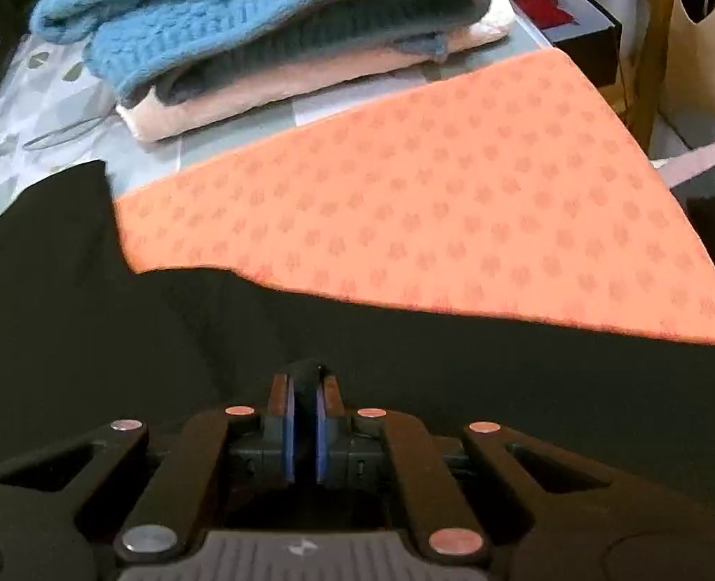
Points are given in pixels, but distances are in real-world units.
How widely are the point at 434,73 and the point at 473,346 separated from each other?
22.2cm

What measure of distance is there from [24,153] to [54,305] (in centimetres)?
25.6

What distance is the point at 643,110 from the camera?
2.546 feet

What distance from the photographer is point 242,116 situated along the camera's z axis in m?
0.391

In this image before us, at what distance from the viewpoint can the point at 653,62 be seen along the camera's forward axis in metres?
0.687

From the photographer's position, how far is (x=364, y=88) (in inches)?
14.61

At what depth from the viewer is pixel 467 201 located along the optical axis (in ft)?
0.985

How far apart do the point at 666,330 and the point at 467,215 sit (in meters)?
0.131

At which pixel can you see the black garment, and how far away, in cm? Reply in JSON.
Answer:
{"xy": [388, 348], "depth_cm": 25.2}

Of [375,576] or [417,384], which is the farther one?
[417,384]

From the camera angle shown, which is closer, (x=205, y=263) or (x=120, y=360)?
(x=120, y=360)

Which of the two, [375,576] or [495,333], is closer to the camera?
[375,576]

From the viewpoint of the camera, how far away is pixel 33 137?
18.71 inches

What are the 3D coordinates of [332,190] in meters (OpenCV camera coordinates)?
(-0.016, -0.063, 0.328)

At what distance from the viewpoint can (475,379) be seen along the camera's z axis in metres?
0.235

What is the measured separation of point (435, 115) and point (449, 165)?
0.048 metres

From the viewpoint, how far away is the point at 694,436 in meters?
0.199

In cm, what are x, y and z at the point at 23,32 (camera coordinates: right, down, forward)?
(-54.7, -42.7, 65.5)
